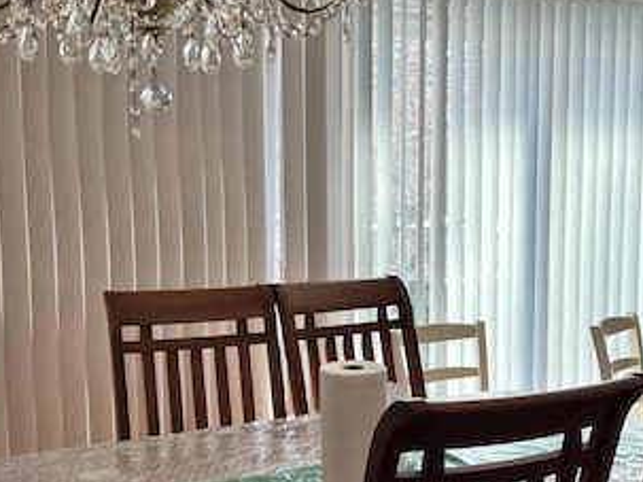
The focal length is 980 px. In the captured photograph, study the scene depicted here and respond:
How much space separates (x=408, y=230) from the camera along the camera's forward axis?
3.57m

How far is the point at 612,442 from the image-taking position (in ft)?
4.66

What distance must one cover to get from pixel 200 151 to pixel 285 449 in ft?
3.93

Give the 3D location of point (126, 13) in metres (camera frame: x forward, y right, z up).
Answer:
(1.82, -0.36, 0.41)

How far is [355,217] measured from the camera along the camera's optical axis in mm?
3471

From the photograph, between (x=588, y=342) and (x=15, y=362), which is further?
(x=588, y=342)

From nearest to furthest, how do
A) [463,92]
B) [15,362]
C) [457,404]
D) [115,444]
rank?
[457,404] < [115,444] < [15,362] < [463,92]

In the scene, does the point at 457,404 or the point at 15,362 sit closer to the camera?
the point at 457,404

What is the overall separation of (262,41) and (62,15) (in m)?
1.53

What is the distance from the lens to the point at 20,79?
9.28 ft

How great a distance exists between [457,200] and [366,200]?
381 millimetres

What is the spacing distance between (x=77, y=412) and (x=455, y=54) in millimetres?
1832

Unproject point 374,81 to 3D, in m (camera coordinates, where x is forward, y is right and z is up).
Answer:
(3.48, 0.19, 0.56)

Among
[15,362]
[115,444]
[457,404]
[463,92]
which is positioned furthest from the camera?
[463,92]

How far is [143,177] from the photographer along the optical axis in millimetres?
2999

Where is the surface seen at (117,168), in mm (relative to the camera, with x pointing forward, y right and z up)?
(2965, -608, 213)

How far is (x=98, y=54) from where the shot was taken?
76.2 inches

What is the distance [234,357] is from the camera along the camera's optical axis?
3.20 meters

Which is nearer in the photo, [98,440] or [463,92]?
[98,440]

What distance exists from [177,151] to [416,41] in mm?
1019

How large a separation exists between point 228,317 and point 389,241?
3.74ft

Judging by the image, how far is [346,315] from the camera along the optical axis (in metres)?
3.43

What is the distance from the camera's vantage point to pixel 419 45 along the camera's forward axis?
3527 mm
